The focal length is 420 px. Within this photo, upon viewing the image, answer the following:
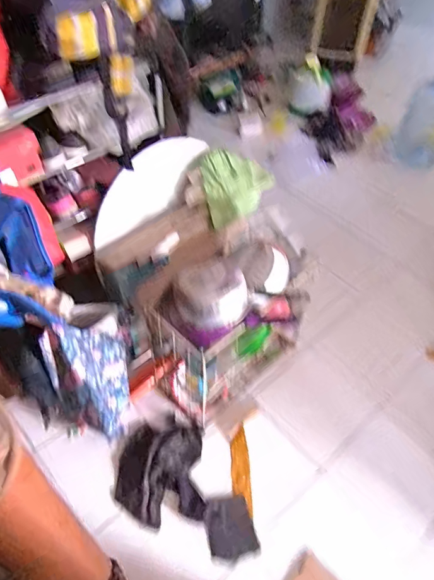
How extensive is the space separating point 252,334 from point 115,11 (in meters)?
0.828

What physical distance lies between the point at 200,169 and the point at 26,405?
870 mm

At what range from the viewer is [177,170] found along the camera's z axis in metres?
1.326

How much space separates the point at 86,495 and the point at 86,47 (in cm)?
114.0

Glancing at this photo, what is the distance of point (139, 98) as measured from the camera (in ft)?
3.584

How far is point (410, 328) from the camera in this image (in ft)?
5.308

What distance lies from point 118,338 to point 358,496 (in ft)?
2.709

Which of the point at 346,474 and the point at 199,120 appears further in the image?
the point at 199,120

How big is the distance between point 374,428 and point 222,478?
525 millimetres

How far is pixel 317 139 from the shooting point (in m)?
2.578

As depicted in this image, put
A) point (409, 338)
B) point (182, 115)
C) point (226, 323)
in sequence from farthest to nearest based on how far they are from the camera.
point (409, 338) → point (182, 115) → point (226, 323)

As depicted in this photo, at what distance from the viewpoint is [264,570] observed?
1073 mm

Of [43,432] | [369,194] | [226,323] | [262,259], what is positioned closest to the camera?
[226,323]

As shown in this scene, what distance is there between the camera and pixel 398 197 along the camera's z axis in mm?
2309

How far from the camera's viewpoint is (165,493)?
1167 millimetres

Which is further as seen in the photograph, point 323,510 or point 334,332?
point 334,332

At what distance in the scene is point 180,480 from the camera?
46.66 inches

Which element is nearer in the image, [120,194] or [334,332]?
[120,194]

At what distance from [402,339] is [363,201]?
102.7 cm

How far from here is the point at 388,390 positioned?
1.443 meters

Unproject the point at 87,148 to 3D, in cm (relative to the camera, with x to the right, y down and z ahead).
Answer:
(-34.4, -37.6, 110.6)

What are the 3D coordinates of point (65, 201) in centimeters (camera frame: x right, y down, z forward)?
(-45.3, -26.5, 124.1)

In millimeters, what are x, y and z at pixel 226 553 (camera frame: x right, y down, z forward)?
(24, 695, 1099)
